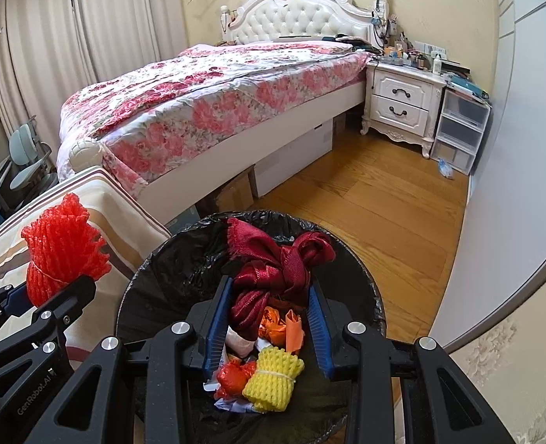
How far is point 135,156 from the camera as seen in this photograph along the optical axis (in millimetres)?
558

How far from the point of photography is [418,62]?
112.0cm

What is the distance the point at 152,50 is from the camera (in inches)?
80.23

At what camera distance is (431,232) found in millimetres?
909

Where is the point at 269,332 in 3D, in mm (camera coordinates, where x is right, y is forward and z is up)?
(-4, 270, -133)

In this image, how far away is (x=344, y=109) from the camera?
129.3cm

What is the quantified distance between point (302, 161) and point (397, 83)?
0.806 metres

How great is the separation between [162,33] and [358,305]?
324.6 centimetres

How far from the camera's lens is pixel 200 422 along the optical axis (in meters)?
0.163

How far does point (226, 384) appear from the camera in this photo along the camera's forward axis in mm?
215

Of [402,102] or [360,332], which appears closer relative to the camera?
[360,332]

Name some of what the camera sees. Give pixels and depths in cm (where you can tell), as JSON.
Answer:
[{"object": "orange-red net", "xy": [61, 248]}, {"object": "white wall panel", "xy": [504, 166]}, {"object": "bin", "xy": [176, 252], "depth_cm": 27.2}, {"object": "white nightstand", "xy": [402, 100], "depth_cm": 119.4}, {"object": "dark red cloth", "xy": [277, 267], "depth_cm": 10.9}]

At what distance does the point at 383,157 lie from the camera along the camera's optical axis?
1350mm

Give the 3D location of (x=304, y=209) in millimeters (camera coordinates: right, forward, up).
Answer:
(141, 1084, 55)

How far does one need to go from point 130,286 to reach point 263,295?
0.199m

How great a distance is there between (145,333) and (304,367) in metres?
0.176

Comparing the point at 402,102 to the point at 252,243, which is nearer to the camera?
the point at 252,243

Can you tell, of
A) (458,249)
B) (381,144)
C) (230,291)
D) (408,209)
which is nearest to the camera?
(230,291)
